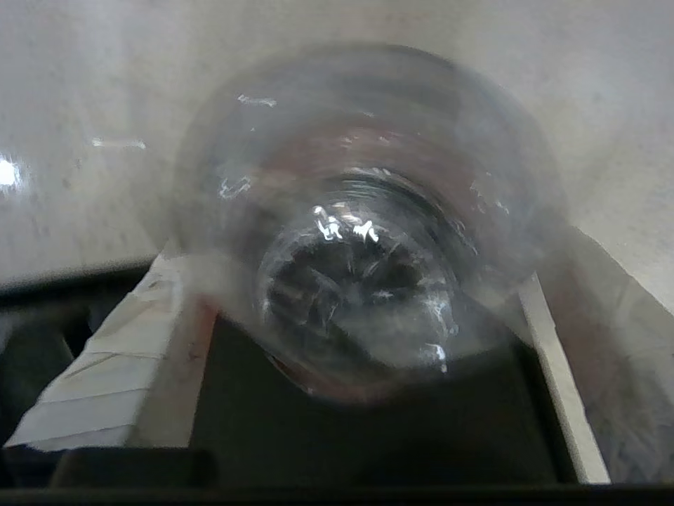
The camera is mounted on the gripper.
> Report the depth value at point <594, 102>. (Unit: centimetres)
22.9
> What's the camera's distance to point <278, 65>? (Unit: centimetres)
23.5
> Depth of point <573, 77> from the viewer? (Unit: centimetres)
23.4
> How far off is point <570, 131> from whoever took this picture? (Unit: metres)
0.224
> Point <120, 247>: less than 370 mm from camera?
yes
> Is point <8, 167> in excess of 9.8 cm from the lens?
yes
